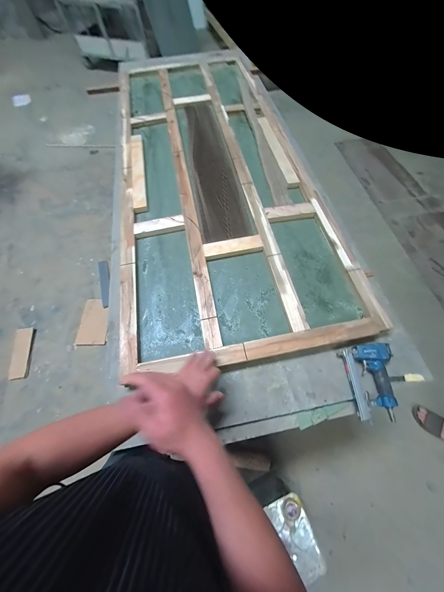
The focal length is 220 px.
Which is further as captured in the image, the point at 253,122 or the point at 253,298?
the point at 253,122

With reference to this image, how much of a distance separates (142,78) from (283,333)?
1883 millimetres

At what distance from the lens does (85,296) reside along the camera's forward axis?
66.05 inches

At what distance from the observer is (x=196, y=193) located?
0.943 m

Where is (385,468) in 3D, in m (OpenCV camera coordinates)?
(0.930, 0.979, 1.250)

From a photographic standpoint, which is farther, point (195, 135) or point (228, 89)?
point (228, 89)

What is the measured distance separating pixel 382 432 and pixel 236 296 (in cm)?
132.6

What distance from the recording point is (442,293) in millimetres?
1791

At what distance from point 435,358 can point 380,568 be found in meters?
1.254

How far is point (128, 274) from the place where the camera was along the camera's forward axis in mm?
764

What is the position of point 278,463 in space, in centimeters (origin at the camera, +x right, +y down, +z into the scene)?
(30.8, 90.7, 119.4)

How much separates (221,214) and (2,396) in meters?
1.799

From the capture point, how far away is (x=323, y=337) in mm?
655

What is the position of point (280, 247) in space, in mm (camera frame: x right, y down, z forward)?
(218, -183, 827)

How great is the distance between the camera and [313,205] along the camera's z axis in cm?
89.5

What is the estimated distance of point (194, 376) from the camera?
0.502 metres

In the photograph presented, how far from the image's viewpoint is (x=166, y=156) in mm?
1064

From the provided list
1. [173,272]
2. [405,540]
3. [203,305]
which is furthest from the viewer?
[405,540]

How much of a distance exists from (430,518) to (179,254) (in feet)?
5.862

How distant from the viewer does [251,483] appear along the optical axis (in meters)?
1.060

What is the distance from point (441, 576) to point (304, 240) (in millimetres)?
1672

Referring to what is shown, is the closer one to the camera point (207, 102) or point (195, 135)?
point (195, 135)

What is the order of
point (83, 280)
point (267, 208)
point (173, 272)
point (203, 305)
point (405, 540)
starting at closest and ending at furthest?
point (203, 305) → point (173, 272) → point (267, 208) → point (405, 540) → point (83, 280)
